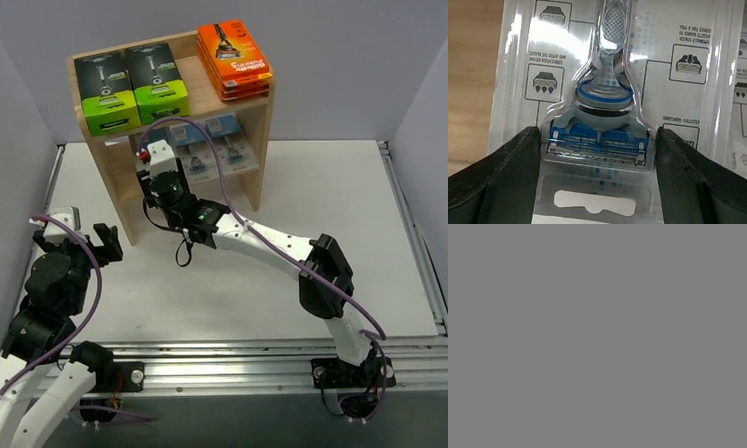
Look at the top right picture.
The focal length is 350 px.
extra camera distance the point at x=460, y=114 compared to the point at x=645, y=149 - 3.1 cm
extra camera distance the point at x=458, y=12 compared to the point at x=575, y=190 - 5.0 cm
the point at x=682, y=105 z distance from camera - 14.9 cm
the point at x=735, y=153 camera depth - 17.2 cm
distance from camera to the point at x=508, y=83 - 15.1 cm
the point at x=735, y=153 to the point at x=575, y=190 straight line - 8.1 cm
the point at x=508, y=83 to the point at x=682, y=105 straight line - 7.5 cm
